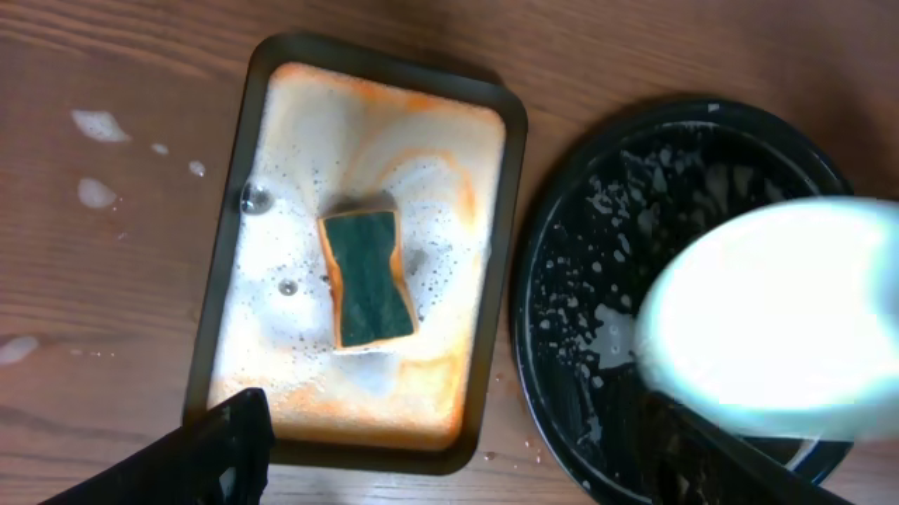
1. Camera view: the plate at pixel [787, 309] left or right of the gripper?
Right
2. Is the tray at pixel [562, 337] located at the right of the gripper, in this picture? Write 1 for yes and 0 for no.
1
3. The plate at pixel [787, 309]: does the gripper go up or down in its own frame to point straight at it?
Down
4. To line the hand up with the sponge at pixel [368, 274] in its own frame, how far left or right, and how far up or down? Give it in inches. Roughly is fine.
Left 2 in; down 3 in
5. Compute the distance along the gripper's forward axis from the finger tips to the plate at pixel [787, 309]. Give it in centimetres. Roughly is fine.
21 cm
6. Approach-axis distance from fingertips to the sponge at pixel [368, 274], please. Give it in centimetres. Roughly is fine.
20 cm
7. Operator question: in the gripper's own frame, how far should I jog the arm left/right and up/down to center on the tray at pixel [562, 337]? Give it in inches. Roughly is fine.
Right 3 in; down 6 in
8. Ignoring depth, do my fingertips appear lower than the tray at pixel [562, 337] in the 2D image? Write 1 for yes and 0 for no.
1
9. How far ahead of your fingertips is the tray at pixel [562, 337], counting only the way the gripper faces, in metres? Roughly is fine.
0.23 m
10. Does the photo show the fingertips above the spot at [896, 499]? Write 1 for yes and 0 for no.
1
